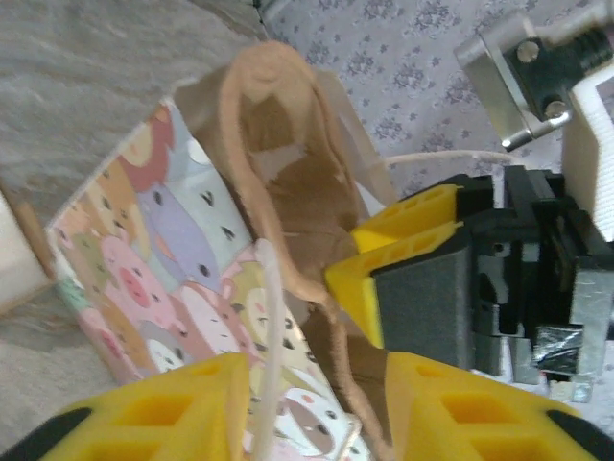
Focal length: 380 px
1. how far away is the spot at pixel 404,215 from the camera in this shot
18.5 cm.
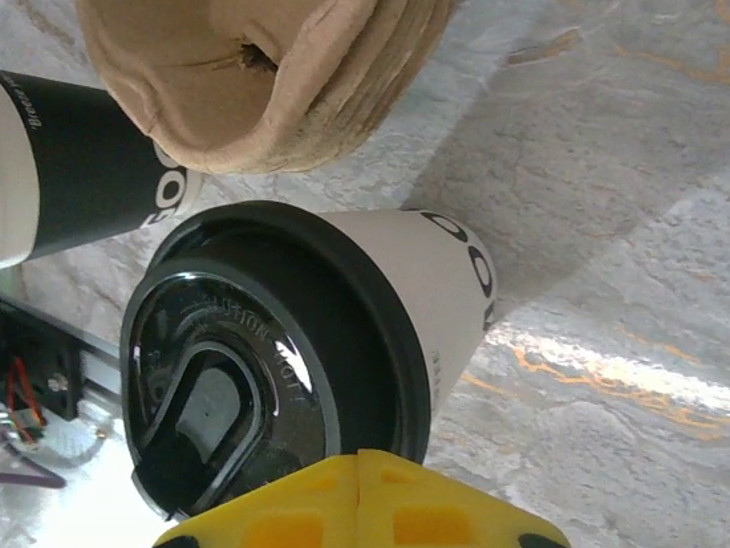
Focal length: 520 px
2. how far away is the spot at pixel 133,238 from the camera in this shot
31.2 cm.
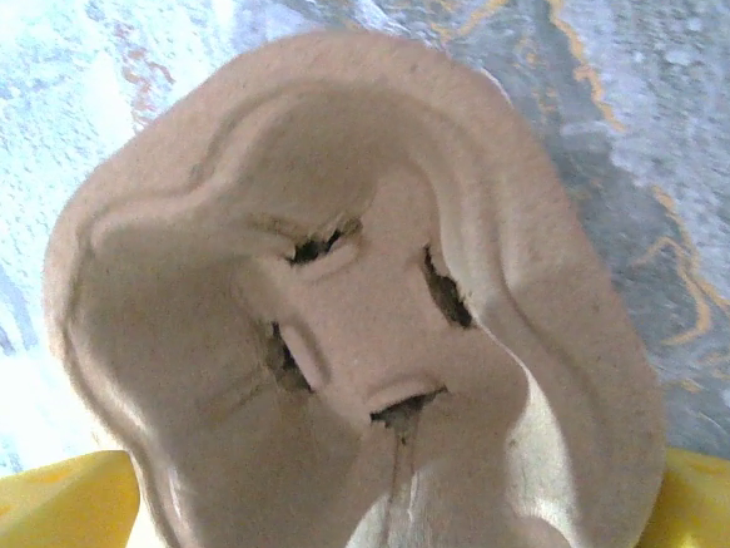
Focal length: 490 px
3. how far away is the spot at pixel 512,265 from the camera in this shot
7.1 cm.
